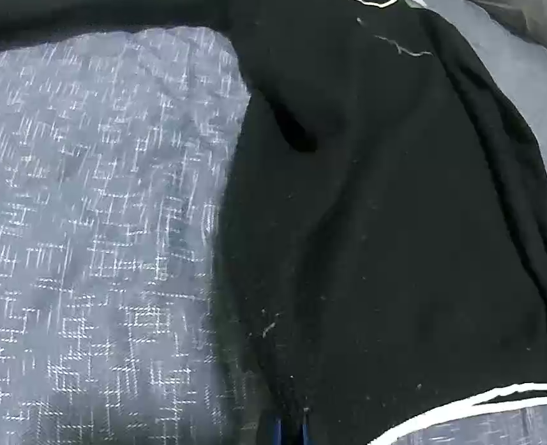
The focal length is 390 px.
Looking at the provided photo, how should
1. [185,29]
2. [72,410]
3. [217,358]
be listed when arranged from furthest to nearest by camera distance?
1. [185,29]
2. [217,358]
3. [72,410]

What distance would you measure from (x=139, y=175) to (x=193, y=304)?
82mm

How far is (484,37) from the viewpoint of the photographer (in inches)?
30.32

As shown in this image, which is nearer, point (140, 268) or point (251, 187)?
point (140, 268)

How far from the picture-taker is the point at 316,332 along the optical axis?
7.89 inches

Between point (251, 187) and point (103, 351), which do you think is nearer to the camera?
point (103, 351)

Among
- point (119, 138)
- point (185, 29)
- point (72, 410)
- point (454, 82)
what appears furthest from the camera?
point (454, 82)

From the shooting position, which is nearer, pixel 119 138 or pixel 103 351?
pixel 103 351

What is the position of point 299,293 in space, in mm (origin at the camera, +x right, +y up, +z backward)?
(14, -38, -206)

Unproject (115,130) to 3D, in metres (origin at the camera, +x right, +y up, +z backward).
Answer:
(-0.096, 0.061, -0.224)

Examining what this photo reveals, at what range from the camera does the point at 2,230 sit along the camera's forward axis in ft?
0.52

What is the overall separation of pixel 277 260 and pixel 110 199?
9.8 centimetres

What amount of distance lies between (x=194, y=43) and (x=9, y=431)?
29.4 cm

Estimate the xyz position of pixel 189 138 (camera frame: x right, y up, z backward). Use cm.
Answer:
(-5.4, 5.6, -24.5)

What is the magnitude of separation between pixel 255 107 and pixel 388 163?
11.1cm

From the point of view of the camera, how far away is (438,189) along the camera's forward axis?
31.7 cm

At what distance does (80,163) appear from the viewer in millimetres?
201

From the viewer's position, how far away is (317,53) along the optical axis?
353 millimetres

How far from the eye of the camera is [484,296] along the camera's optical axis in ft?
0.92

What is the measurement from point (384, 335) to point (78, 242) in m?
0.18

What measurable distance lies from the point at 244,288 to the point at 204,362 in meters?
0.04

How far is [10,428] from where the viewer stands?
115 millimetres

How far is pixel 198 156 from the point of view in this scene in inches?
9.46
